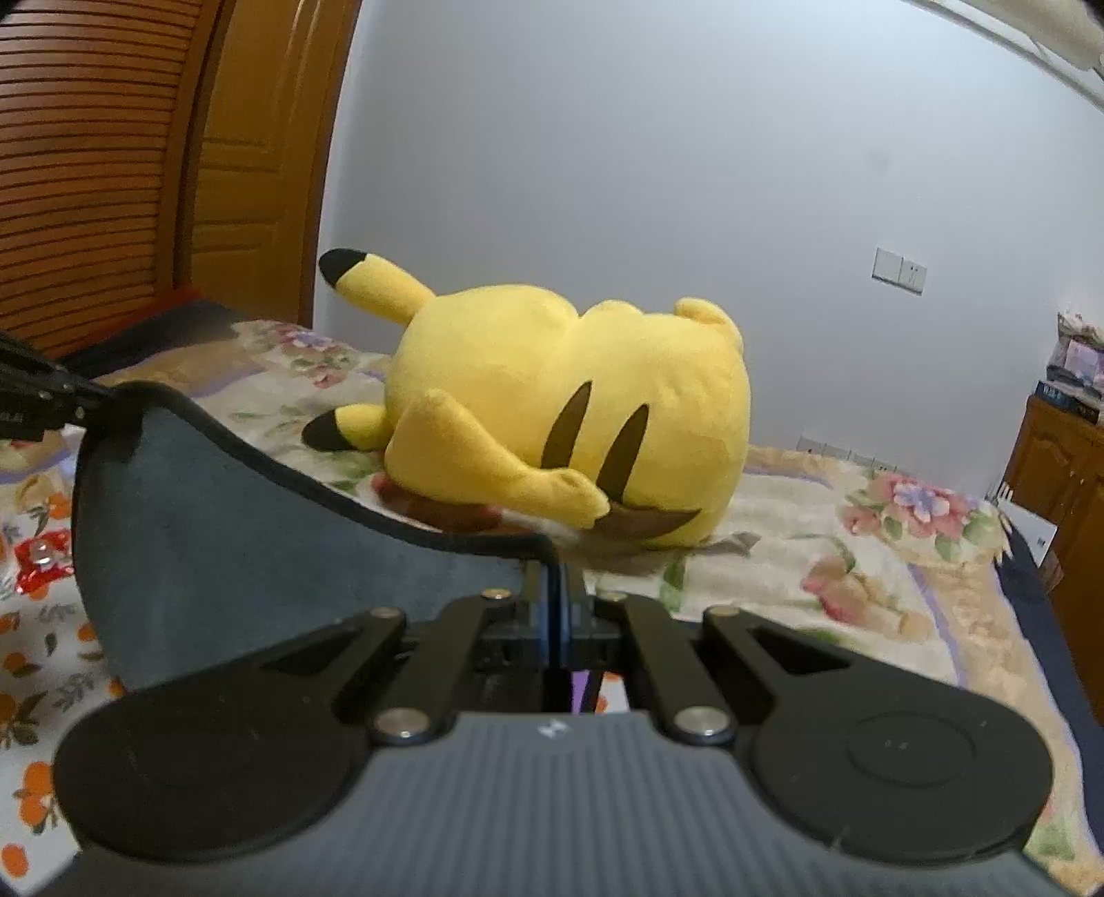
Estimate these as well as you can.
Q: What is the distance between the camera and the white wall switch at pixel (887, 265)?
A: 1186 millimeters
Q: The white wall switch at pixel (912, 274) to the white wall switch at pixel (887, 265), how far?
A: 86 millimeters
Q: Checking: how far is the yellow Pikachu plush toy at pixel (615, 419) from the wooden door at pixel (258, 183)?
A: 1633 millimeters
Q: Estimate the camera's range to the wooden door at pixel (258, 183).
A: 1336 millimeters
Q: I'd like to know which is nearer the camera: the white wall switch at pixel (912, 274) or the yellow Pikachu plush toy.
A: The yellow Pikachu plush toy
